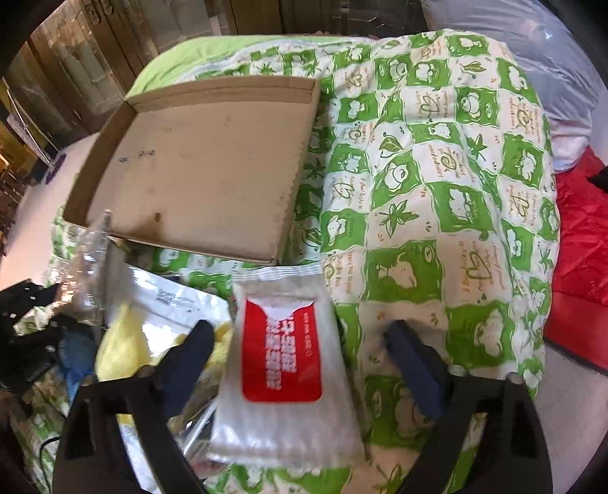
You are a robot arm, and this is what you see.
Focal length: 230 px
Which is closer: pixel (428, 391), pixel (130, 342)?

Of pixel (428, 391) and pixel (130, 342), the one in front from the camera's view is pixel (428, 391).

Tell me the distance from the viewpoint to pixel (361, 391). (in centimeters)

The distance between the lens and pixel (361, 391) is 9.6 centimeters.

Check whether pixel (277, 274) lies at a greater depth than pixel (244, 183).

No

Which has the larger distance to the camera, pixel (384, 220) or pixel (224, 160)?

Seen from the camera, of pixel (384, 220) and pixel (224, 160) the further one is pixel (224, 160).

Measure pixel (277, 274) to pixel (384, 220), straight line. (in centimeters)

The straight-line distance between pixel (277, 274) and pixel (384, 220) is 8.5 centimeters.

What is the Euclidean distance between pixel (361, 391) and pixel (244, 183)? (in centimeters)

Measured point to point, pixel (361, 391) and pixel (244, 183) are 19.3 centimeters apart.

